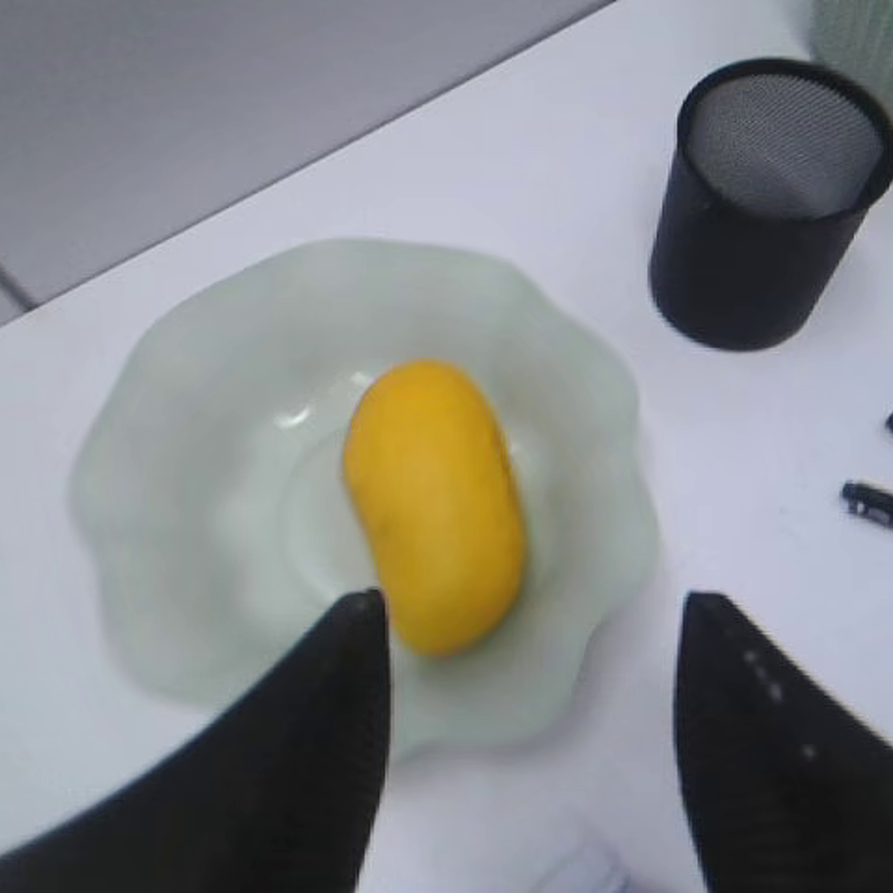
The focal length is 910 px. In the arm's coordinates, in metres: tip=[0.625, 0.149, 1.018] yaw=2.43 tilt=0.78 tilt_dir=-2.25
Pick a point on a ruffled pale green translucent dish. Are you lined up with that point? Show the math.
Ruffled pale green translucent dish: at (216, 519)
Going straight down, the gripper lands at: (535, 773)
Offset right in the image ~ -0.130 m
Offset up in the image ~ 0.094 m
Image right, in the arm's axes = (cos(yaw), sin(yaw)) = (cos(2.43), sin(2.43)) = (-0.757, 0.653)
Image up, in the arm's axes = (-sin(yaw), cos(yaw)) = (-0.653, -0.757)
Move = offset right * image right + offset up * image up = -0.130 * (-0.757, 0.653) + 0.094 * (-0.653, -0.757) = (0.037, -0.156) m
Goal = tip + move = (0.625, 0.149) + (0.037, -0.156) = (0.662, -0.007) m
Length of the move = sqrt(0.037**2 + (-0.156)**2) = 0.160 m
Lined up (within 0.02 m)? 0.160 >= 0.02, so no
